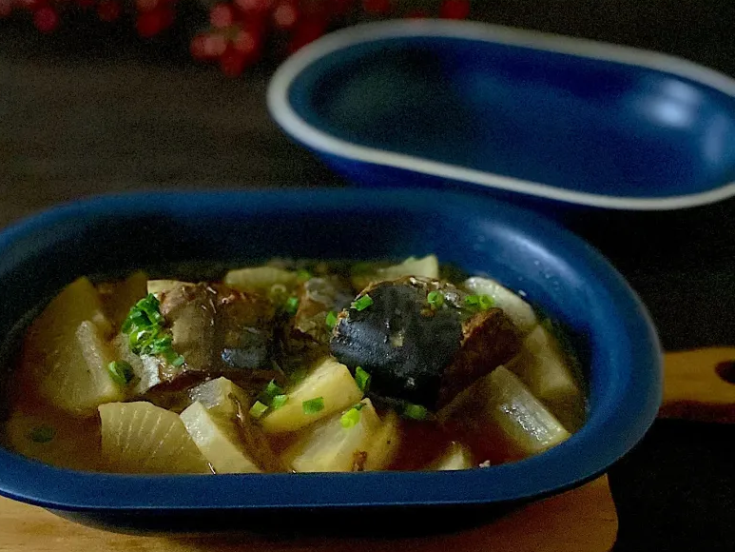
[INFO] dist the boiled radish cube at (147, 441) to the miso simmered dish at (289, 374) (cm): 6
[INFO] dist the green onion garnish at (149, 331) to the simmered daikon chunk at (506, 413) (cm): 12
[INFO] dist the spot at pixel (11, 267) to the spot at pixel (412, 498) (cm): 16
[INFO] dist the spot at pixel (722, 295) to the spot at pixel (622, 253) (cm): 4
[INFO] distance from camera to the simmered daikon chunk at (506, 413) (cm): 42
